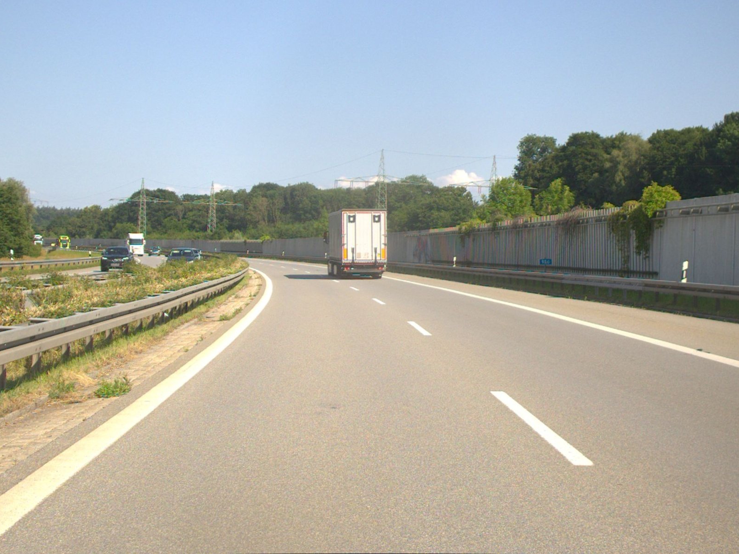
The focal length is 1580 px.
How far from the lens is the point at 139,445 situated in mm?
12423

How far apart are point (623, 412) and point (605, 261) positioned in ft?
151

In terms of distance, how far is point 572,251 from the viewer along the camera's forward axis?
67542 mm

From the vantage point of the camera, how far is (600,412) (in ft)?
49.1

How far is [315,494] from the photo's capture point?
9961 millimetres

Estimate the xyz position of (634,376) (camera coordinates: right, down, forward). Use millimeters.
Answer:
(3229, 1206, 19278)

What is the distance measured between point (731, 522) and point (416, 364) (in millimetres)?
12337

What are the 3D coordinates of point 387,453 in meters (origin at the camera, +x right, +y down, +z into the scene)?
(0.13, 1.32, 11.93)

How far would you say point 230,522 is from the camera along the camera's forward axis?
8.98m

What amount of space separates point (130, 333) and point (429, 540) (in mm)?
16410

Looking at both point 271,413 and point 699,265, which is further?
point 699,265

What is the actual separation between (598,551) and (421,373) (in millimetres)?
11549

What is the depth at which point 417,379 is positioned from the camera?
18810 mm

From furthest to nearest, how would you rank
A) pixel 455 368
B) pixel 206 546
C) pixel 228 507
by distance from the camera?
pixel 455 368 > pixel 228 507 > pixel 206 546

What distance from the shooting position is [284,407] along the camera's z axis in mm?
15448

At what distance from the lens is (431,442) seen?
12.6 meters

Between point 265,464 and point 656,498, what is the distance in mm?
2980

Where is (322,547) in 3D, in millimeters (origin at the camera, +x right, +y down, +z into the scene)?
(-239, 1371, 8062)

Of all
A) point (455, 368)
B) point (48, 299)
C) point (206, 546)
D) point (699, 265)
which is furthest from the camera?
point (699, 265)

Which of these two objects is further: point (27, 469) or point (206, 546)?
point (27, 469)

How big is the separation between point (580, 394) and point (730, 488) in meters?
6.81

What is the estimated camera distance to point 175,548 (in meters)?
8.07

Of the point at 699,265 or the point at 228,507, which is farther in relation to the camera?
the point at 699,265
